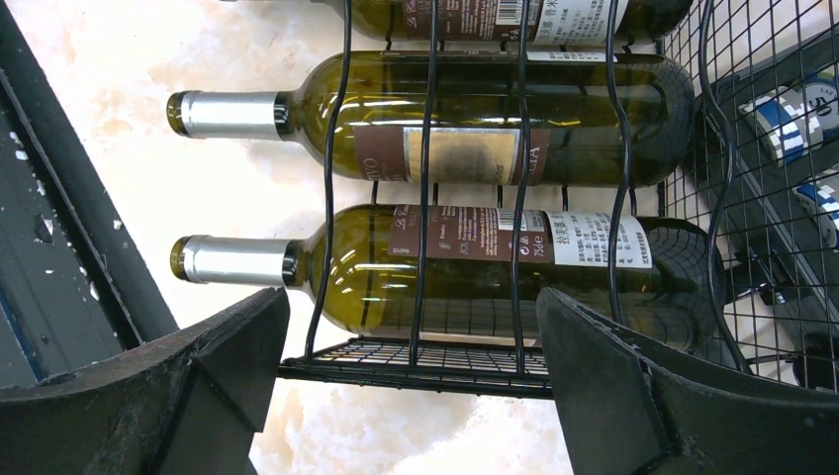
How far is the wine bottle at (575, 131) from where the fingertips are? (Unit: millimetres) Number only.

136

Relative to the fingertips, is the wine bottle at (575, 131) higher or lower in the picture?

higher

